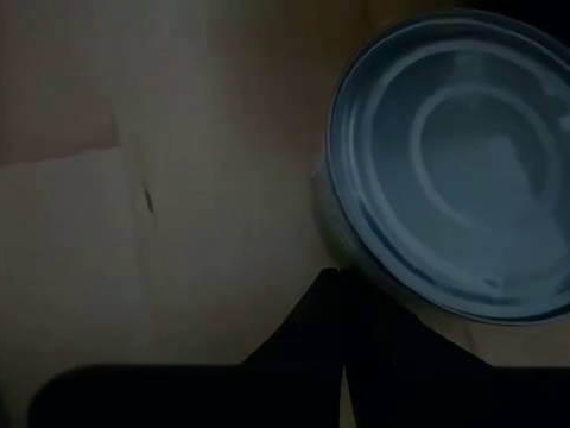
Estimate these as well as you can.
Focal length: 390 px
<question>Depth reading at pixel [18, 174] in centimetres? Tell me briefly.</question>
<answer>I'd estimate 11.7 centimeters.</answer>
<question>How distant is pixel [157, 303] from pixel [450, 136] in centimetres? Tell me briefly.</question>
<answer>I get 9.4 centimeters.</answer>
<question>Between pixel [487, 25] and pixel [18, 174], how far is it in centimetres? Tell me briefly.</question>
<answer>approx 14.0 centimeters</answer>
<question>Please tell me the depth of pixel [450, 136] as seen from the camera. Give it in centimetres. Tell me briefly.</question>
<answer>Its depth is about 10.3 centimeters.</answer>
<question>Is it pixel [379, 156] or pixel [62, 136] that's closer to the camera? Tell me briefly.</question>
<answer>I'd say pixel [379, 156].</answer>
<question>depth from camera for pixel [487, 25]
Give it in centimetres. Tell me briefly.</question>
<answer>It's about 10.2 centimeters away.</answer>
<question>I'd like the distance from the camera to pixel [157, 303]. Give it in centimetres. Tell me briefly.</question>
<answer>Pixel [157, 303] sits about 11.0 centimeters away.</answer>
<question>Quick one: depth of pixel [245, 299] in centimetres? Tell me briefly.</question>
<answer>Its depth is about 11.2 centimeters.</answer>
